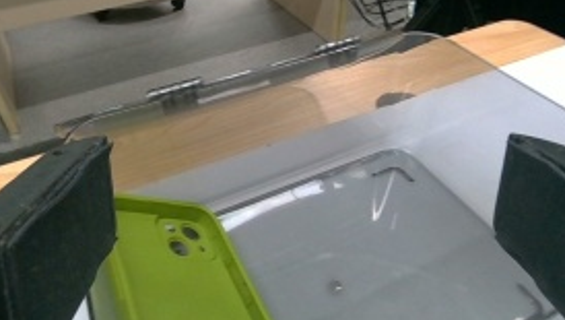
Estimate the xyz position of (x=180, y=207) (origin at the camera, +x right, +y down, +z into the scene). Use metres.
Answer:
(-0.062, 0.028, 0.269)

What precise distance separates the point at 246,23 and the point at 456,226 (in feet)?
5.751

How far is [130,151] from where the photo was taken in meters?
0.245

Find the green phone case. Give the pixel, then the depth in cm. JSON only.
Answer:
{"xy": [178, 294], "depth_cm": 22.4}

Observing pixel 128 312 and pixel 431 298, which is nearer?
pixel 128 312

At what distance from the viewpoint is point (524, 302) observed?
0.843 ft

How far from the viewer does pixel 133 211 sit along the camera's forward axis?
0.250 m

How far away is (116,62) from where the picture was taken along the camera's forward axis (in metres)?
1.644

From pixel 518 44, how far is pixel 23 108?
146.1 cm

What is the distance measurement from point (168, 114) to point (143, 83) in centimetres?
140.2

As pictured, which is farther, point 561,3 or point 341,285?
point 561,3

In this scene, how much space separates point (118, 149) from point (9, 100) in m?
1.369

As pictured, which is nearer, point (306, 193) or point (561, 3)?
point (306, 193)

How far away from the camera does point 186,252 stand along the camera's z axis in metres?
0.252

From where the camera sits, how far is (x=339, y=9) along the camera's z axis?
170.7cm

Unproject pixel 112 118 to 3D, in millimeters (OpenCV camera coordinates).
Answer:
(-88, -21, 224)

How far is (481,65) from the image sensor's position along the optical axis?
25.9cm

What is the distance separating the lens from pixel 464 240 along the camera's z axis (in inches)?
11.31
